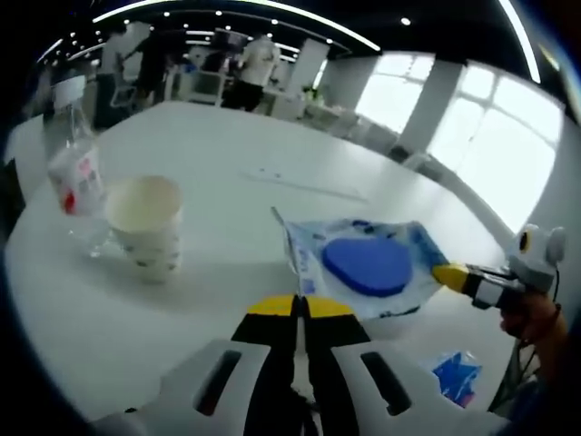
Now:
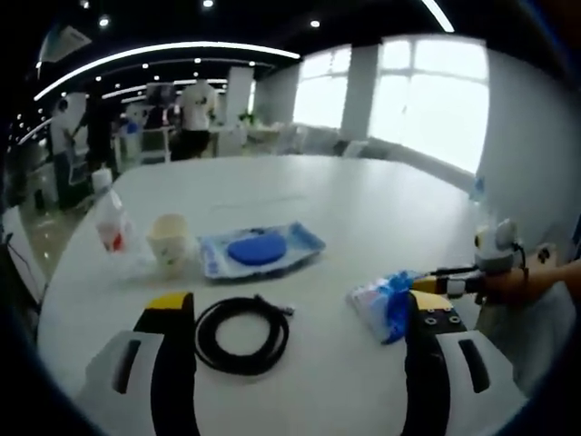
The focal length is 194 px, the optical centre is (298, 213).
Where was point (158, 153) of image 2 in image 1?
[209, 97]
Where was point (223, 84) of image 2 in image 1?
[294, 54]
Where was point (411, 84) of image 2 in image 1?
[485, 117]
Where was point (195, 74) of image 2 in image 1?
[269, 35]
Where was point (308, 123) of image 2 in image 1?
[370, 117]
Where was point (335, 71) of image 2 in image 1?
[412, 76]
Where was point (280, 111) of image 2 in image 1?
[345, 96]
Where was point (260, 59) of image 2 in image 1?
[338, 39]
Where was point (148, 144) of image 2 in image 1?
[202, 87]
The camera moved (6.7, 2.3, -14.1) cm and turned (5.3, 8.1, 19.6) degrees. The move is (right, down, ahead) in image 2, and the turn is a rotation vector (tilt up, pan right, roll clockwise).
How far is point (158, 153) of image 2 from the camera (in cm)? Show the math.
In image 1: (209, 97)
Lens distortion: too large to triangulate
Depth ≈ 187.6 cm
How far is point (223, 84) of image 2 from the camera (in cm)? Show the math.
In image 1: (294, 54)
Lens distortion: too large to triangulate
Depth ≈ 488.8 cm
